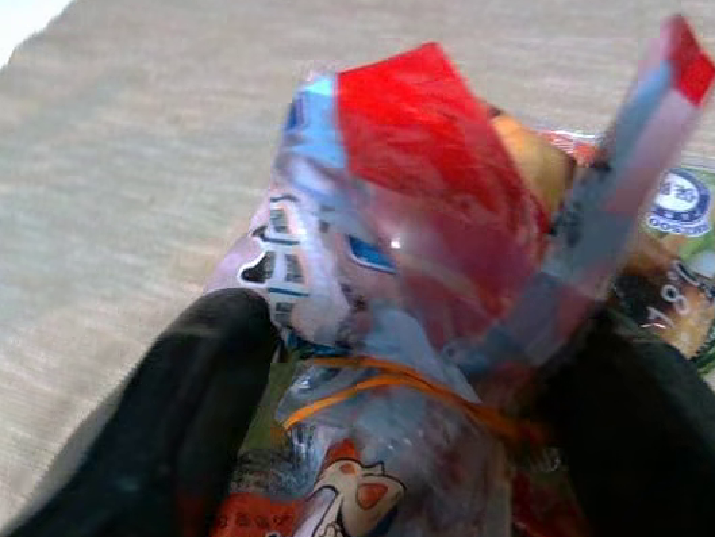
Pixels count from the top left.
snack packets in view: YES.
